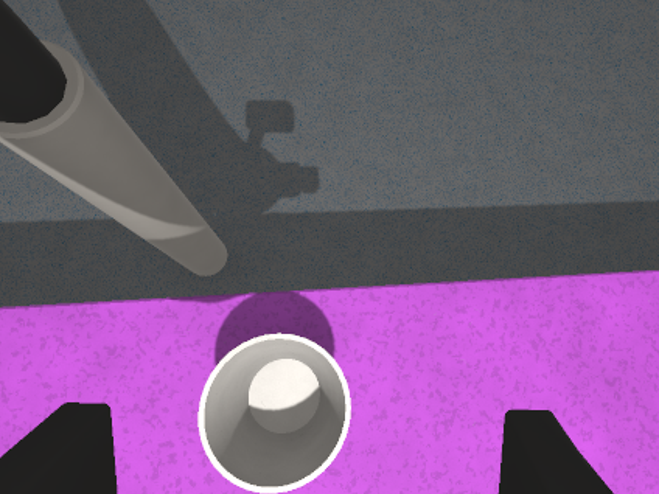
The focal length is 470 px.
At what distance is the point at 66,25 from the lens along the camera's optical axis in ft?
3.876

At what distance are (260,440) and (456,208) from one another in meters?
0.896

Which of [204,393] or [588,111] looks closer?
[204,393]

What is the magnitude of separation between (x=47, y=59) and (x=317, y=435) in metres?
0.336

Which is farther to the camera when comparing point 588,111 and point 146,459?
point 588,111

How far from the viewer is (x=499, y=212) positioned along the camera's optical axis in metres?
1.124

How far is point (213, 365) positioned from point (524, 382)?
24.8 centimetres

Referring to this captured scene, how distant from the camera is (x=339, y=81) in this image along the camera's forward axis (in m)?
1.182

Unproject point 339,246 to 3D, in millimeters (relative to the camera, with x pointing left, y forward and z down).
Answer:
(-27, 1091, -4)

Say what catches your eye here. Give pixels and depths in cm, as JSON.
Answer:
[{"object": "cup", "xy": [274, 413], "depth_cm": 36.0}]

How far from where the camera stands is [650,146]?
118.1 centimetres

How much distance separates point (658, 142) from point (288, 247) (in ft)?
3.391

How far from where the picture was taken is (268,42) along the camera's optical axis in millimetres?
1197

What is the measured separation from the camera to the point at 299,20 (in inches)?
47.81

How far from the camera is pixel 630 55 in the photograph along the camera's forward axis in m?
1.241

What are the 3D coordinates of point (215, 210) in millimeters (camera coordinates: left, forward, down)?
(257, 1097, -86)

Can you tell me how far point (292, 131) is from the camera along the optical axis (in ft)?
3.764
